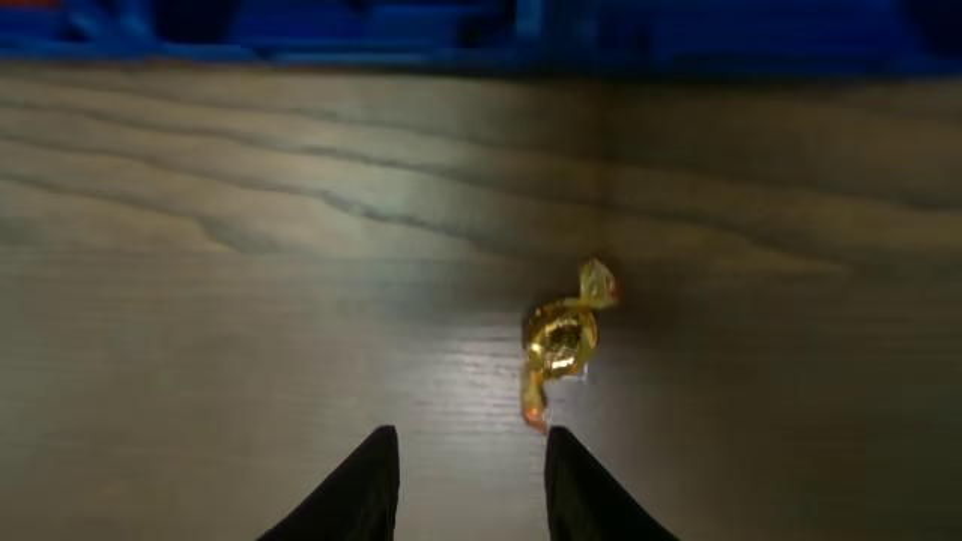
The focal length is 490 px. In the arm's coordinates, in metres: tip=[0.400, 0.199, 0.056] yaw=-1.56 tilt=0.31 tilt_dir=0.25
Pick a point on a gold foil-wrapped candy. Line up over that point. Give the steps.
Gold foil-wrapped candy: at (559, 325)
Spot straight below the gripper: (497, 326)
Gap right in the image ≈ 0.020 m
Gap up in the image ≈ 0.005 m
Image right, in the arm's axes = (cos(yaw), sin(yaw)) = (cos(-1.56), sin(-1.56)) = (0.011, -1.000)
Image up, in the arm's axes = (-sin(yaw), cos(yaw)) = (1.000, 0.011)
Move = gap right * image right + gap up * image up = 0.020 * (0.011, -1.000) + 0.005 * (1.000, 0.011) = (0.005, -0.020) m
Target = tip + move = (0.400, 0.199) + (0.005, -0.020) = (0.405, 0.179) m
Distance to move = sqrt(0.005^2 + (-0.020)^2) = 0.021 m
Already lined up (within 0.02 m)? 0.021 >= 0.02, so no
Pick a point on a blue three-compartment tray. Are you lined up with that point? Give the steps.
Blue three-compartment tray: at (792, 38)
Spot straight below the gripper: (497, 326)
Gap right in the image ≈ 0.070 m
Gap up in the image ≈ 0.083 m
Image right, in the arm's axes = (cos(yaw), sin(yaw)) = (cos(-1.56), sin(-1.56)) = (0.011, -1.000)
Image up, in the arm's axes = (-sin(yaw), cos(yaw)) = (1.000, 0.011)
Move = gap right * image right + gap up * image up = 0.070 * (0.011, -1.000) + 0.083 * (1.000, 0.011) = (0.084, -0.069) m
Target = tip + move = (0.400, 0.199) + (0.084, -0.069) = (0.484, 0.130) m
Distance to move = sqrt(0.084^2 + (-0.069)^2) = 0.109 m
Lined up (within 0.02 m)? 0.109 >= 0.02, so no
